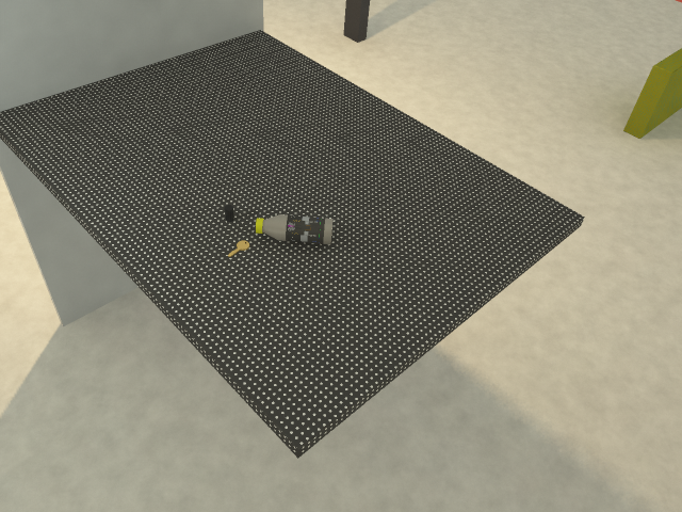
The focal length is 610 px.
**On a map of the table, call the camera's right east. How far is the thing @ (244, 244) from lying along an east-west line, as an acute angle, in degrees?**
61

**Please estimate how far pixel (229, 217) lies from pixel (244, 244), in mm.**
78

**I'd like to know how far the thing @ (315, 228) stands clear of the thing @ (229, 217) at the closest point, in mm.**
58

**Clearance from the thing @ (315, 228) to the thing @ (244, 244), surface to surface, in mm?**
23

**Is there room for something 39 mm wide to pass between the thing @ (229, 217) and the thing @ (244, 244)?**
yes

